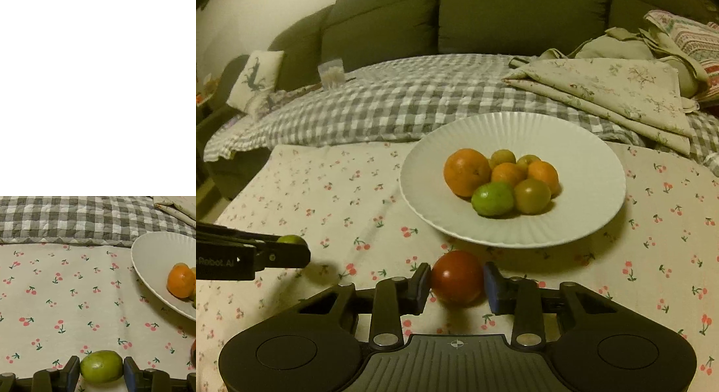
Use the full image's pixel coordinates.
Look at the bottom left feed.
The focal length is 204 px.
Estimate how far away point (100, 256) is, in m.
0.310
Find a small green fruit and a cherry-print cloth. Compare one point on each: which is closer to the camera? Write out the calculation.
Small green fruit: at (101, 366), depth ≈ 14.3 cm
Cherry-print cloth: at (9, 299), depth ≈ 23.6 cm
Comparison: 14.3 < 23.6
Closer to the camera: small green fruit
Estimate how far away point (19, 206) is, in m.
0.295
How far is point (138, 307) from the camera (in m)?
0.260
